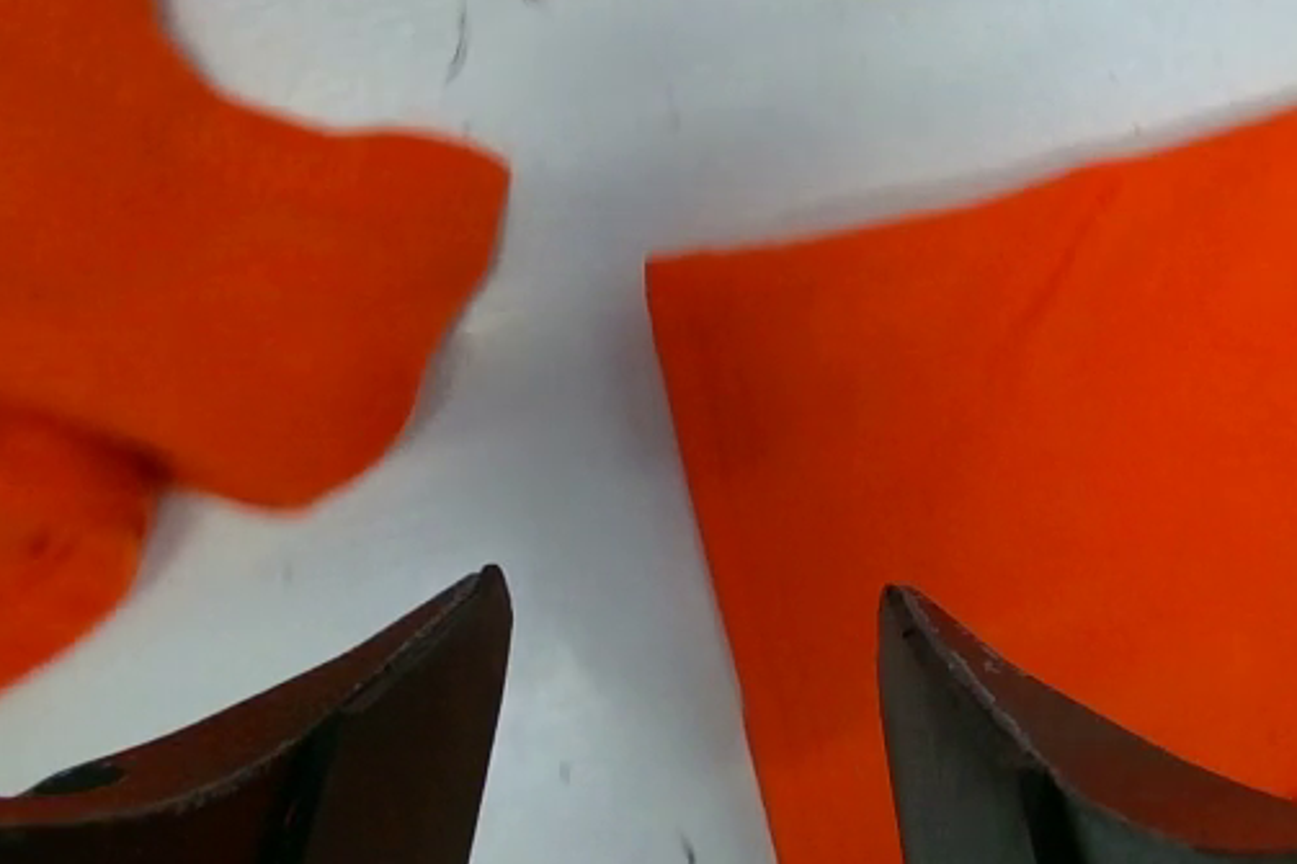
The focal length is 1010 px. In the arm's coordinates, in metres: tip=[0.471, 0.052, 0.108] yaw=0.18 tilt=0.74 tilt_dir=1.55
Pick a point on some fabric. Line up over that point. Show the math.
Fabric: pixel (1195, 413)
Going straight down, the gripper lands at: (642, 498)
Gap right in the picture ≈ 0.140 m
Gap up in the picture ≈ 0.019 m
Picture right, in the arm's axes = (cos(yaw), sin(yaw)) = (cos(0.18), sin(0.18)) = (0.984, 0.179)
Picture up, in the arm's axes = (-sin(yaw), cos(yaw)) = (-0.179, 0.984)
Move = gap right * picture right + gap up * picture up = 0.140 * (0.984, 0.179) + 0.019 * (-0.179, 0.984) = (0.134, 0.044) m
Goal = tip + move = (0.471, 0.052) + (0.134, 0.044) = (0.605, 0.096) m
Distance to move = sqrt(0.134^2 + 0.044^2) = 0.141 m
Lined up before the move (within 0.02 m)? 0.141 >= 0.02, so no
